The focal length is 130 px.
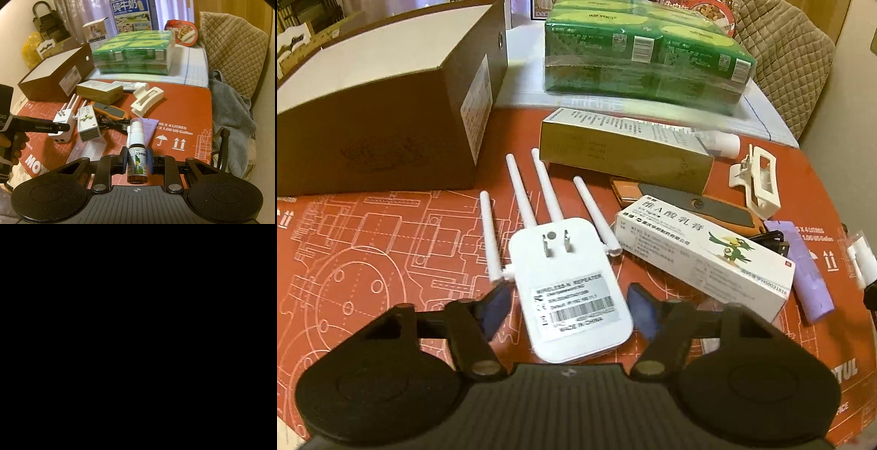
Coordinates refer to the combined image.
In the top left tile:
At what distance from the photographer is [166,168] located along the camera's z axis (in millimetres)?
78

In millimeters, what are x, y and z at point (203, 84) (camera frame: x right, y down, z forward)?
(191, -100, 334)

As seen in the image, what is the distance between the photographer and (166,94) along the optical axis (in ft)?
1.094

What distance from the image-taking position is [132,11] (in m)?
0.491

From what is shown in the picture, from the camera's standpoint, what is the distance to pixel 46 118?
370 mm

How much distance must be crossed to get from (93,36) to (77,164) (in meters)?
0.748

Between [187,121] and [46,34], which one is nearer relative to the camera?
[187,121]

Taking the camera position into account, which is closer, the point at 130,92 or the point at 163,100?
the point at 163,100

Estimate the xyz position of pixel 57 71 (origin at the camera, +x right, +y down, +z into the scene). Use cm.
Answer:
(-25.7, -15.0, 33.4)

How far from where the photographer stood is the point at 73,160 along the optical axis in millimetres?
251

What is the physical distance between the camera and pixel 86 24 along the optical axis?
558 millimetres

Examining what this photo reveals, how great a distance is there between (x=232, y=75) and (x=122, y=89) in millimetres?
645

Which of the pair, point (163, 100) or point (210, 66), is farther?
point (210, 66)

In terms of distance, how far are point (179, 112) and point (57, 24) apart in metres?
2.328

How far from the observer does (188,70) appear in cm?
39.0

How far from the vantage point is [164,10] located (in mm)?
1029

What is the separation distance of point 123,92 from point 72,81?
0.683 feet
